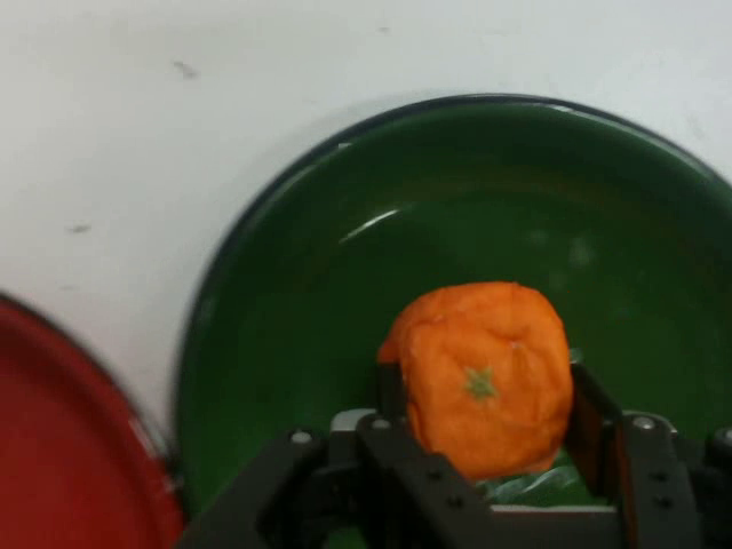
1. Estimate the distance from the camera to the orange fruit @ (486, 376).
The camera is separated from the orange fruit @ (486, 376) by 16.9 centimeters.
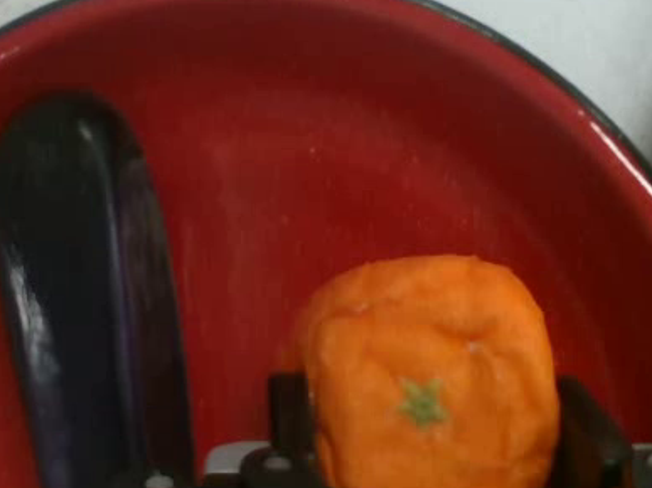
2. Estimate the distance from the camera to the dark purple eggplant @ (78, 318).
The camera is separated from the dark purple eggplant @ (78, 318) by 22.9 centimeters.
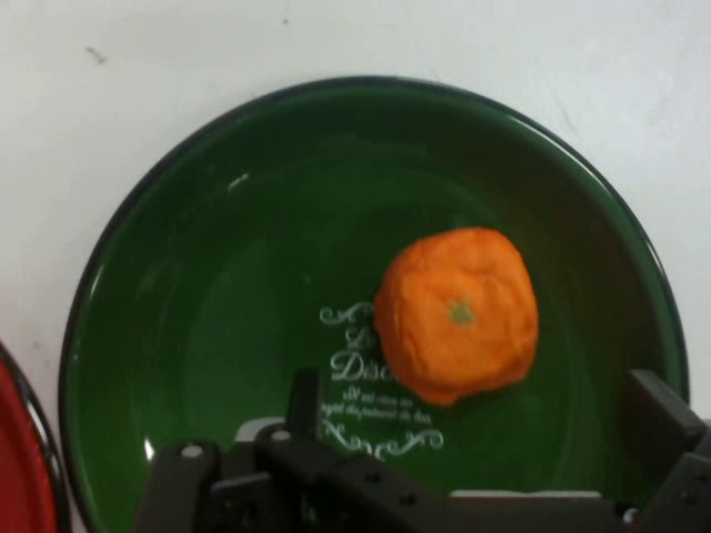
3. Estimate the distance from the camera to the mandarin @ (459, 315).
The camera is separated from the mandarin @ (459, 315) by 23.1 centimeters.
